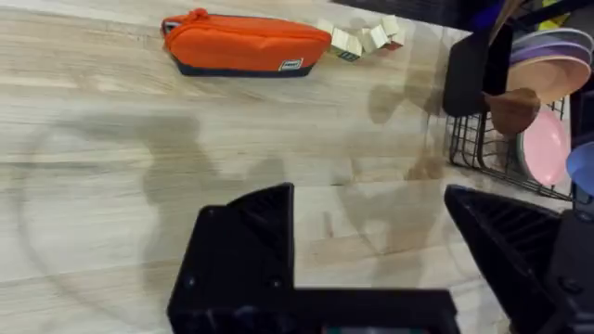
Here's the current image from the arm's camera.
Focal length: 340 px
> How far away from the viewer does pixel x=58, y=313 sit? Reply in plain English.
Around 41.4 cm.
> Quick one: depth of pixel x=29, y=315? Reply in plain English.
Approximately 40.2 cm.
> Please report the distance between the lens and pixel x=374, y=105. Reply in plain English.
Estimated at 62.4 cm.
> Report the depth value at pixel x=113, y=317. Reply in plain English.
43.9 cm.
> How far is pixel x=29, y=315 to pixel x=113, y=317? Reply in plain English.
It comes to 9.1 cm.
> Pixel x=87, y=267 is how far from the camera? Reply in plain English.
I'd say 42.8 cm.
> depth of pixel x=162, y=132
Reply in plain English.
Maybe 46.9 cm.
